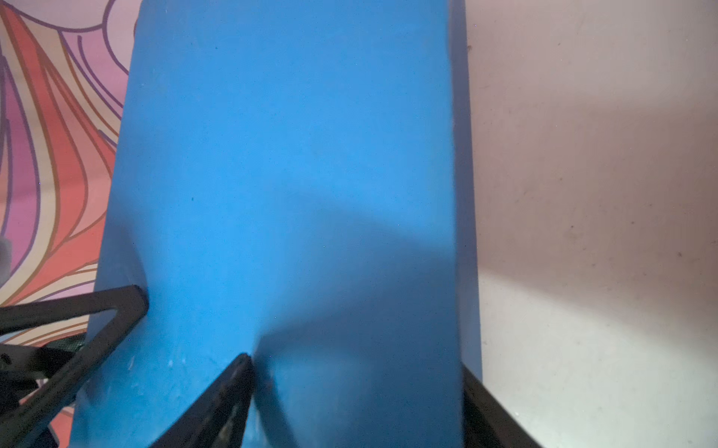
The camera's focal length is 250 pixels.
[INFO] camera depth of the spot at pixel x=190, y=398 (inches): 4.6
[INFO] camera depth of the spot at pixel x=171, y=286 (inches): 5.0
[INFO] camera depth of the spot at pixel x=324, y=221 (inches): 3.3
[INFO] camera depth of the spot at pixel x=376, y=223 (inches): 2.9
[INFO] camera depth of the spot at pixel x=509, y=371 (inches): 6.0
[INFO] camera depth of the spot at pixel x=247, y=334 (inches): 3.8
